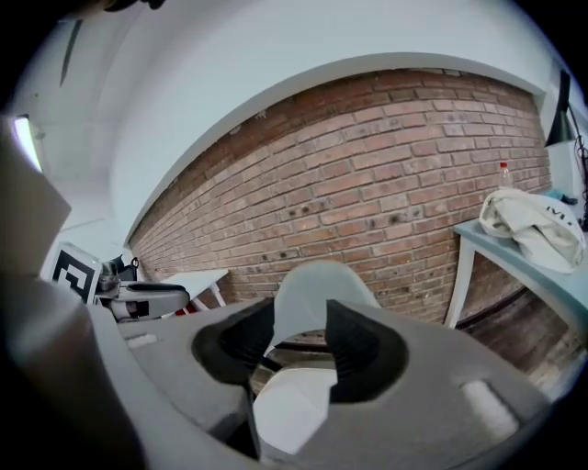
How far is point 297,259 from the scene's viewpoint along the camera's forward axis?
0.654 m

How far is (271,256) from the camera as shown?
694 mm

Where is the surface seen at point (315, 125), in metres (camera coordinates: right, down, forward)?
(0.079, -0.423, 0.470)

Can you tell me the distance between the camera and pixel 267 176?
58.8 centimetres

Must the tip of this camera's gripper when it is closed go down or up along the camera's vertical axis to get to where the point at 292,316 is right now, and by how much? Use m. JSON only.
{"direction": "down", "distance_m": 0.263}

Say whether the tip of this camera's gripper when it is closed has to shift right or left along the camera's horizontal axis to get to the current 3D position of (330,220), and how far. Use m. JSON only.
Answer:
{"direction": "right", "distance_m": 0.150}

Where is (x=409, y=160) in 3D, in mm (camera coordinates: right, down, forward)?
(430, -271, 405)

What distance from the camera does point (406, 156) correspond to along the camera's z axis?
40.4 cm

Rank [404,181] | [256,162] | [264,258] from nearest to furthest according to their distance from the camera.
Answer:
[404,181]
[256,162]
[264,258]

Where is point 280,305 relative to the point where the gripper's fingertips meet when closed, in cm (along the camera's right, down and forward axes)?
(-4.8, 21.7, 36.8)

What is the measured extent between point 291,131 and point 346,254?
57.0 centimetres

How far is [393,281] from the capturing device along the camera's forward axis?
1.771ft

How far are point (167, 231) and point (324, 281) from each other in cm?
136.9

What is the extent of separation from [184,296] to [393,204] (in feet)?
2.146

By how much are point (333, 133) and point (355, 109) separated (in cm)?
13.6

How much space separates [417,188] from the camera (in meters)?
0.424

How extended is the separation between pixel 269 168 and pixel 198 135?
0.372 meters

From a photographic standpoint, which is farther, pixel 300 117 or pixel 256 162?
pixel 256 162

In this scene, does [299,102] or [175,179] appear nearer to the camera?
[299,102]

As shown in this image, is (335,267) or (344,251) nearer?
(335,267)

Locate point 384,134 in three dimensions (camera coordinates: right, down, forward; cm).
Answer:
(33.4, -36.7, 40.7)

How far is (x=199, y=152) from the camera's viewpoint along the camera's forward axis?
59.7 centimetres

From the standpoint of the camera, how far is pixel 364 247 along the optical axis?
0.546 m

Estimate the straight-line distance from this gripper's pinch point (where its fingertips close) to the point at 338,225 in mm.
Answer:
491

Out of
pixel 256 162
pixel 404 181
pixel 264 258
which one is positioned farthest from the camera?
pixel 264 258

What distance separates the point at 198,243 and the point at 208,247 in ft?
0.334

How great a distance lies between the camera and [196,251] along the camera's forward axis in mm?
898
